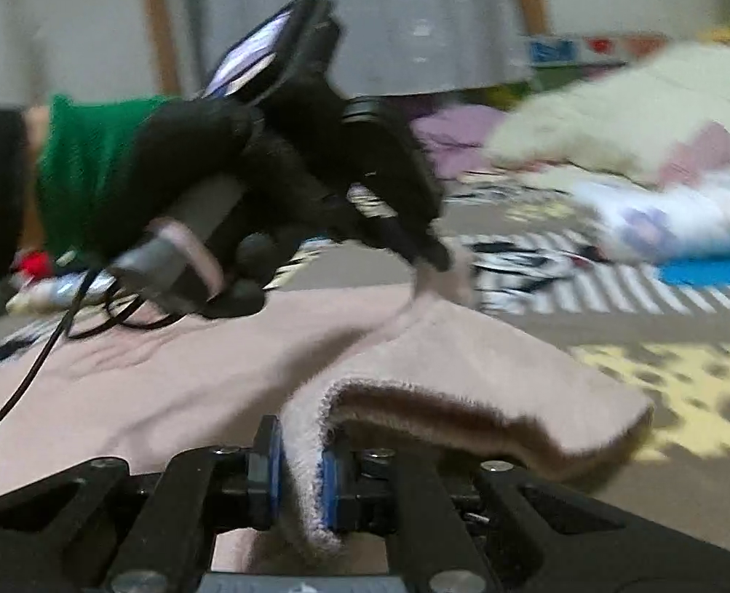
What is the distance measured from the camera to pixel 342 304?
1.651ft

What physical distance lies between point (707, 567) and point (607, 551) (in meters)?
0.01

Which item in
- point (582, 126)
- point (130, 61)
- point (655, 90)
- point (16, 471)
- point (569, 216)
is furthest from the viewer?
point (130, 61)

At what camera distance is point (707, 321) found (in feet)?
1.16

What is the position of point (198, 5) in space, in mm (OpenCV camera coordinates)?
(-641, -1182, 1886)

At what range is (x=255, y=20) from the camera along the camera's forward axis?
1.75 m

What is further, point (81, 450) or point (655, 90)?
point (655, 90)

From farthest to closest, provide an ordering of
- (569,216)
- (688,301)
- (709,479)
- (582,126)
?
(582,126) → (569,216) → (688,301) → (709,479)

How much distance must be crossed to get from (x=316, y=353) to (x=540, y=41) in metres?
1.62

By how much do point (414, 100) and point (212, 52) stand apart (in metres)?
0.78

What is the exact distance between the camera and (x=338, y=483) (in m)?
0.10

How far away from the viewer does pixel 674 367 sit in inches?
11.77

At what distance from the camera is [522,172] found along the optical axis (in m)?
1.15

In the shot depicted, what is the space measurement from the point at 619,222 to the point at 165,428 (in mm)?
440

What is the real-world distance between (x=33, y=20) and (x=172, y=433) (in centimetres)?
265.4

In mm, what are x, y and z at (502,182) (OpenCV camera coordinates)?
(311, -253, 1169)

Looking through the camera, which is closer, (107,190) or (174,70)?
(107,190)

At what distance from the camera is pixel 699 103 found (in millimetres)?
756

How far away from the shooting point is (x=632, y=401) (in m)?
0.24

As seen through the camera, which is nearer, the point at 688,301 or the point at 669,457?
the point at 669,457

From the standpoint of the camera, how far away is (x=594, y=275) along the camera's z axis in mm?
491

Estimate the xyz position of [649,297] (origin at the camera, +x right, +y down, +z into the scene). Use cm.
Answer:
(24.6, 0.0, 42.0)

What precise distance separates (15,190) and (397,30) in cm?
172.8
